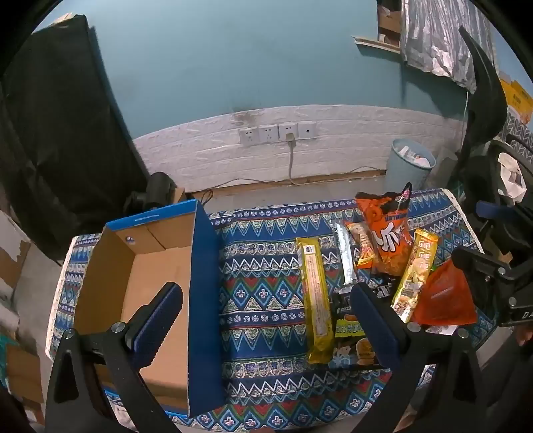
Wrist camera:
What width must the gripper clear to close on the long yellow snack bar, in mm? Number only.
38

